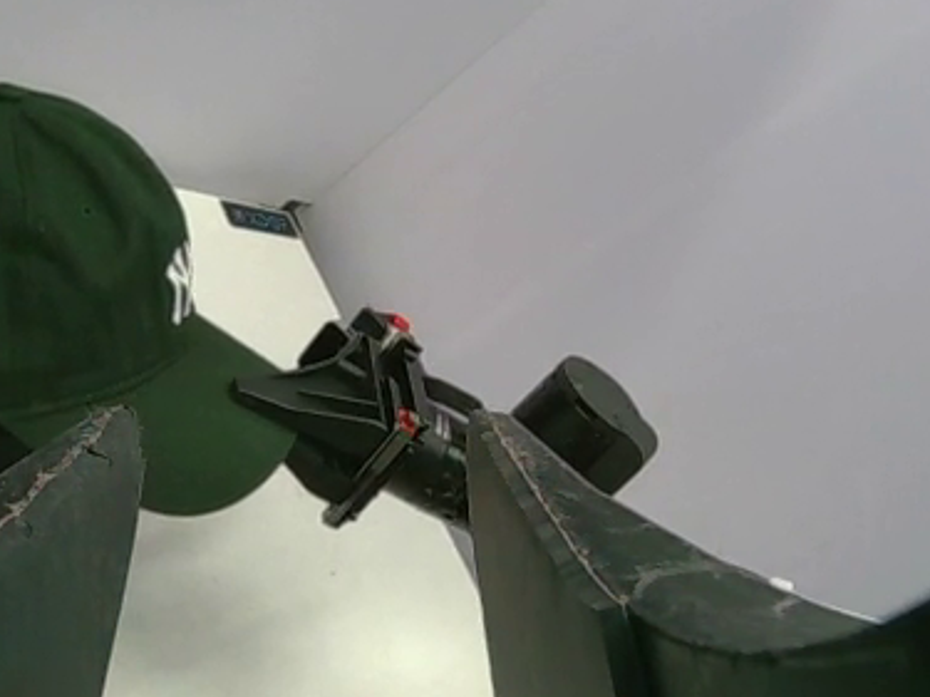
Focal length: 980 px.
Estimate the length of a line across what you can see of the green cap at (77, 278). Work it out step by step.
Actual span ≈ 15.0 cm
Opposite edges: (18, 435), (130, 140)
Span in the image = sqrt((130 - 18)^2 + (435 - 140)^2) = 316 px
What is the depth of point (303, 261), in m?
1.045
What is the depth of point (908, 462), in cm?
75.6
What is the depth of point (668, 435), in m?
0.873
